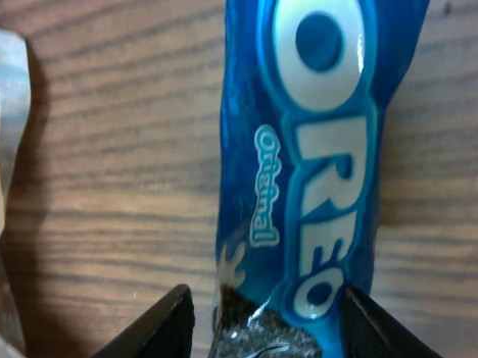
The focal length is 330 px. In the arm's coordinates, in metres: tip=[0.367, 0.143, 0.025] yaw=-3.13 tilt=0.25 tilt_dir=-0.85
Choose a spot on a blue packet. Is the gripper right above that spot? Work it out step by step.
Blue packet: at (321, 51)
Going straight down, the gripper lands at: (264, 303)
Offset right in the image ≈ 0.013 m
Offset up in the image ≈ 0.067 m
Image right, in the arm's axes = (cos(yaw), sin(yaw)) = (cos(-3.13), sin(-3.13)) = (-1.000, -0.012)
Image up, in the arm's axes = (-sin(yaw), cos(yaw)) = (0.012, -1.000)
Move = offset right * image right + offset up * image up = 0.013 * (-1.000, -0.012) + 0.067 * (0.012, -1.000) = (-0.012, -0.067) m
New position = tip + move = (0.367, 0.143) + (-0.012, -0.067) = (0.355, 0.076) m
Length of the move = sqrt((-0.012)^2 + (-0.067)^2) = 0.068 m
Lined up (within 0.02 m)? 0.068 >= 0.02, so no
